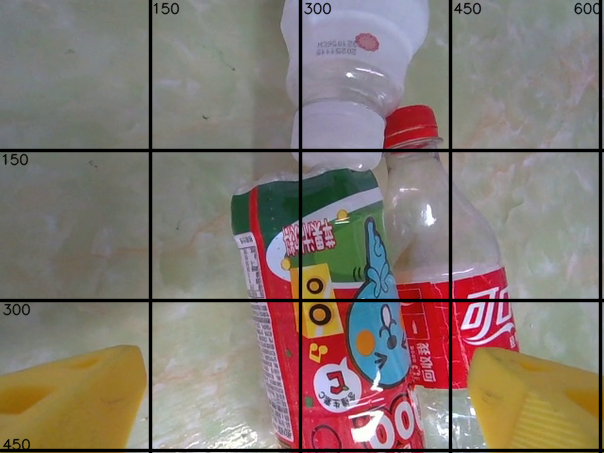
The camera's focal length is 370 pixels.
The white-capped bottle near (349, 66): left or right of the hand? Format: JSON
{"estimate": "right"}
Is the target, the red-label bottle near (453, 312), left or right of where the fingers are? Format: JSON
{"estimate": "right"}
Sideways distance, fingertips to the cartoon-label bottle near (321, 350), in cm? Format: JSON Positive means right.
{"right_cm": 0.5}
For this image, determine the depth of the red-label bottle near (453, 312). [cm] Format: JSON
{"estimate_cm": 15.4}
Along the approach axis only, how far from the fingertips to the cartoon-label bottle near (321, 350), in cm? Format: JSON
{"estimate_cm": 2.2}
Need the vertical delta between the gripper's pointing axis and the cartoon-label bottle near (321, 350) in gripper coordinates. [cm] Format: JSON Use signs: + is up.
{"up_cm": -2.7}
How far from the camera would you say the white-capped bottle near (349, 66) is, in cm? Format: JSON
{"estimate_cm": 14.5}
